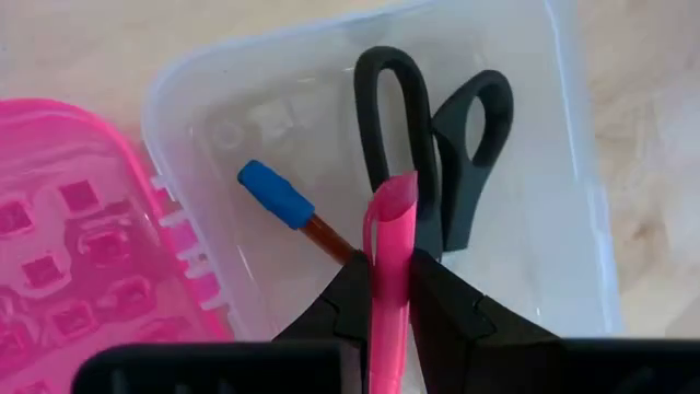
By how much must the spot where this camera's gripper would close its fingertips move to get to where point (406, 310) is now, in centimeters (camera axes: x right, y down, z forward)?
(0.5, 1.2, -0.9)

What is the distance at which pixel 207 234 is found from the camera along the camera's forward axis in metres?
0.115

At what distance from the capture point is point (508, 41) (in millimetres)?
146

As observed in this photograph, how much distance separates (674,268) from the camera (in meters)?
0.215

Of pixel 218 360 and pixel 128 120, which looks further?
pixel 128 120

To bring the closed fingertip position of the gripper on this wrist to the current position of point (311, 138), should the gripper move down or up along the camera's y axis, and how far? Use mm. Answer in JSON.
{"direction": "up", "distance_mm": 40}

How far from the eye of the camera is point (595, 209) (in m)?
0.180

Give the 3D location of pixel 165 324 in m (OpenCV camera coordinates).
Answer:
(-0.061, 0.040, 0.114)

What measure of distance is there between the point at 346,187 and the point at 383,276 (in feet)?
0.137

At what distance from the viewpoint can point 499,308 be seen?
0.227 ft

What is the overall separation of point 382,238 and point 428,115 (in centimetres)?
5.2

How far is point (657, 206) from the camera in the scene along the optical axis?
201 millimetres

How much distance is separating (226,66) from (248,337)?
0.301 feet

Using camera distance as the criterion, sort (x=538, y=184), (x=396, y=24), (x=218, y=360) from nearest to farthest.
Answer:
(x=218, y=360)
(x=396, y=24)
(x=538, y=184)

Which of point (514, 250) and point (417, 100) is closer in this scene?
point (417, 100)

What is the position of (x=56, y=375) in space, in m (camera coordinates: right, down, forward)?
(-0.089, 0.052, 0.105)

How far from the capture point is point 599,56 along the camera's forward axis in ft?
0.554

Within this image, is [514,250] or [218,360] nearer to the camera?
[218,360]

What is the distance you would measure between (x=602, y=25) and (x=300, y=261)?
6.99 inches

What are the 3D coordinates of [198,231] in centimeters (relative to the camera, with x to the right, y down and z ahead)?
(-5.0, 1.0, 11.4)

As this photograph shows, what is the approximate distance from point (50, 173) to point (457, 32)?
0.143 metres

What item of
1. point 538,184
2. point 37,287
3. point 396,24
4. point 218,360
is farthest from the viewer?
point 538,184

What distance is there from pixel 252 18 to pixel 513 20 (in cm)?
10.6

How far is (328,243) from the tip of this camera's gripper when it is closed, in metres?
0.023

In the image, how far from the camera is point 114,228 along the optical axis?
10.4 cm

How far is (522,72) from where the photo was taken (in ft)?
0.493

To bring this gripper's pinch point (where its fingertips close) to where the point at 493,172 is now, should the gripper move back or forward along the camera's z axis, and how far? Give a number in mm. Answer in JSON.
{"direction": "forward", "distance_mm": 42}
